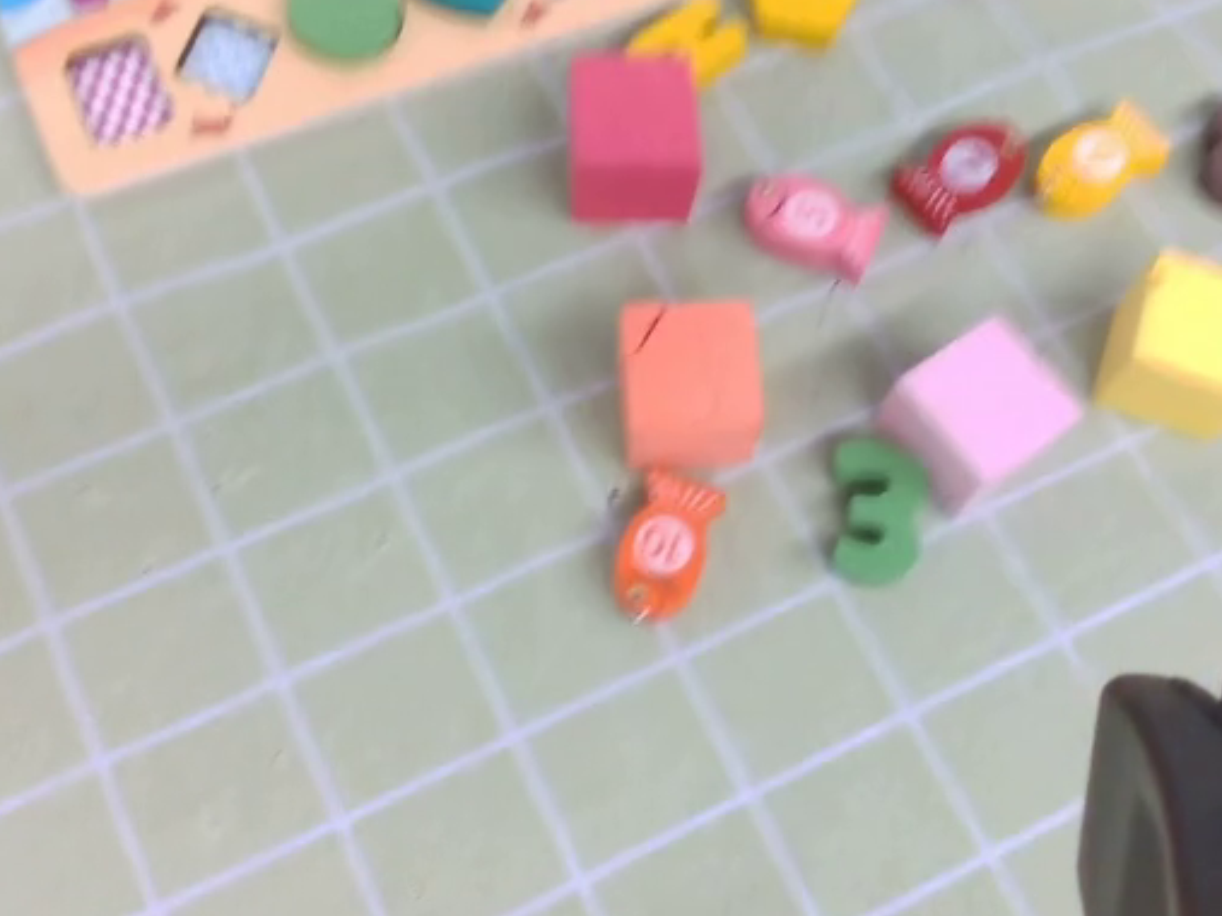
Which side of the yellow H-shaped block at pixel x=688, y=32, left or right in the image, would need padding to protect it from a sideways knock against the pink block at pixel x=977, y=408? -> Right.
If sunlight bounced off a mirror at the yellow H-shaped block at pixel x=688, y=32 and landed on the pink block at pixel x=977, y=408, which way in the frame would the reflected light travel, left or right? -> Right.
